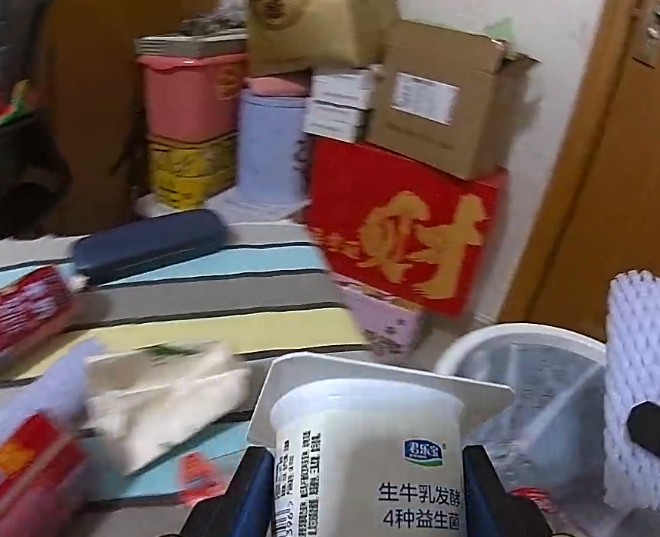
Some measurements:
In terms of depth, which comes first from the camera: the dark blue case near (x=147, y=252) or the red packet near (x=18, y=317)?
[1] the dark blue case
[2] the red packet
[2]
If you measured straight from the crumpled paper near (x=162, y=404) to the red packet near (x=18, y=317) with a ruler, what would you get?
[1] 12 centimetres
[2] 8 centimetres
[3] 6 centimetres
[1]
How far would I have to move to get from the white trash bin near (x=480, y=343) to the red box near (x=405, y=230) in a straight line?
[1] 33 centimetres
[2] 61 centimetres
[2]
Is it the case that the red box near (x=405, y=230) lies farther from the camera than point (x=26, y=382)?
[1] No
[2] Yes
[2]
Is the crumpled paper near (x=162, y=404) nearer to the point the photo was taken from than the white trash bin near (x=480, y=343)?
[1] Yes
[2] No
[1]
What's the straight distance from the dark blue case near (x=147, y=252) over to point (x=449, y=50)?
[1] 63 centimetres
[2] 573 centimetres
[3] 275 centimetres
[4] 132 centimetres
[1]
